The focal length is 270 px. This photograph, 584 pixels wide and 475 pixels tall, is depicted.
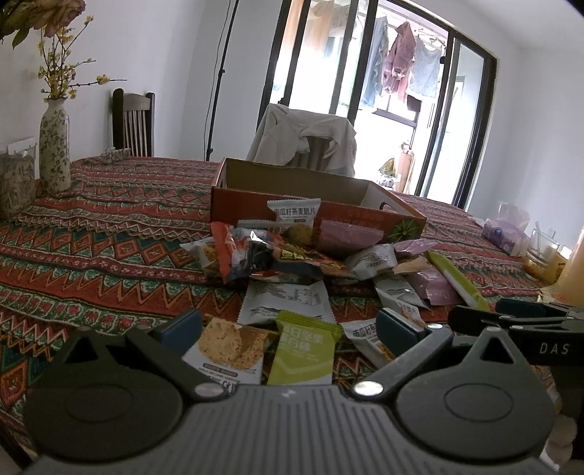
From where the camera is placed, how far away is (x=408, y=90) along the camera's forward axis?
2.76 metres

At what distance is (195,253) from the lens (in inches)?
11.22

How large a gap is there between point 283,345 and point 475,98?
130.38 inches

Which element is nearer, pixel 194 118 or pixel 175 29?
pixel 175 29

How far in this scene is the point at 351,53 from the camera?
6.240 feet

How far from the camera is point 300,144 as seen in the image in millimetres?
1330

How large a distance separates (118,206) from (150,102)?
37.82 inches

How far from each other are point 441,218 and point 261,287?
2.216 feet

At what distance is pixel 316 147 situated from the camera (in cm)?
135.2

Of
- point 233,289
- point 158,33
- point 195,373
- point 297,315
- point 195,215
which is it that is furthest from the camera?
point 158,33

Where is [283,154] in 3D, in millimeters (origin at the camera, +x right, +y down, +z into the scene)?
(-31, -453, 1338)

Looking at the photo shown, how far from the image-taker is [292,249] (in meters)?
0.30

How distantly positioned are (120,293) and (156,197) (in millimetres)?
279

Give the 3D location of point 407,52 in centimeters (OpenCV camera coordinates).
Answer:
(131.7, -213.1, 229.8)

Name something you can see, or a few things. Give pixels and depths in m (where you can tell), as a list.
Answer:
- grey oat-crisp packet (229, 350): 0.187 m
- open orange cardboard box (255, 199): 0.341 m
- green bar packet (304, 346): 0.193 m
- jar (16, 182)
- flowered vase (54, 145)

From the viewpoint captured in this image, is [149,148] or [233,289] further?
[149,148]

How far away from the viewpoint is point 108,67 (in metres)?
0.62

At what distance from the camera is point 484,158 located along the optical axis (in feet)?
7.63
